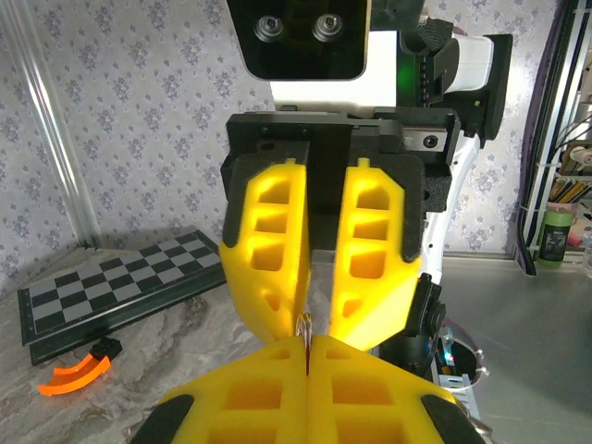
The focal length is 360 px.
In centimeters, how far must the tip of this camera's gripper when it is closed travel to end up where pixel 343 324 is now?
1.5

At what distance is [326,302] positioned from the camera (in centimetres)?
64.8

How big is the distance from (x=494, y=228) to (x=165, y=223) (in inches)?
29.58

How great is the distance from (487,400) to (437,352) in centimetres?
9.4

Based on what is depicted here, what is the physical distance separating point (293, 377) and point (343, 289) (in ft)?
0.132

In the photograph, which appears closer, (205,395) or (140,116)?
(205,395)

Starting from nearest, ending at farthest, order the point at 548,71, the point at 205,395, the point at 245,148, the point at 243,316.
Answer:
the point at 205,395
the point at 243,316
the point at 245,148
the point at 548,71

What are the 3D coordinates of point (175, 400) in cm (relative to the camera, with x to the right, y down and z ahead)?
(-2.2, 3.1, 6.3)

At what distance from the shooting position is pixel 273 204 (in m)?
0.123

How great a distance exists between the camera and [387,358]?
50.0 cm

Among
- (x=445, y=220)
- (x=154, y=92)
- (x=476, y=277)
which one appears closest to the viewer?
(x=445, y=220)

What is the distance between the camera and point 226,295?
680mm

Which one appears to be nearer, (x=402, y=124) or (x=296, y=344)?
(x=296, y=344)

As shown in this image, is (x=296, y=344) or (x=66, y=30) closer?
(x=296, y=344)

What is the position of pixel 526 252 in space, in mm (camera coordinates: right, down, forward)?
(443, 59, 705)

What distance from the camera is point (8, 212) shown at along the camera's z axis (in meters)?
0.744

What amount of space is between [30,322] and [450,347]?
25.90 inches

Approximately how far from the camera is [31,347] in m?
0.540

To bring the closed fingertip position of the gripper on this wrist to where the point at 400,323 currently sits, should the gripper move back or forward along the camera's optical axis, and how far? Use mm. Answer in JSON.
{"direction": "forward", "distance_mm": 21}

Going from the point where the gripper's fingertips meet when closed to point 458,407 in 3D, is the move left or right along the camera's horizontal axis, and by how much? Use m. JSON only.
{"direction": "right", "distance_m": 0.025}

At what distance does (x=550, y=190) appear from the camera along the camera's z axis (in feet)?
2.210

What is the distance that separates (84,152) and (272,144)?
0.877m

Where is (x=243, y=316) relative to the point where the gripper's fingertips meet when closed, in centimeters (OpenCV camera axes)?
(-2.0, -0.5, 2.4)

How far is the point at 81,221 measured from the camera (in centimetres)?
91.4

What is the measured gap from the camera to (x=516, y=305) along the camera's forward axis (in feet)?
2.016

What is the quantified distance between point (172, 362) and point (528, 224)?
68.1cm

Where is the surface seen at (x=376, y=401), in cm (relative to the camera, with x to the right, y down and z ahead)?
(1.5, 3.6, 7.3)
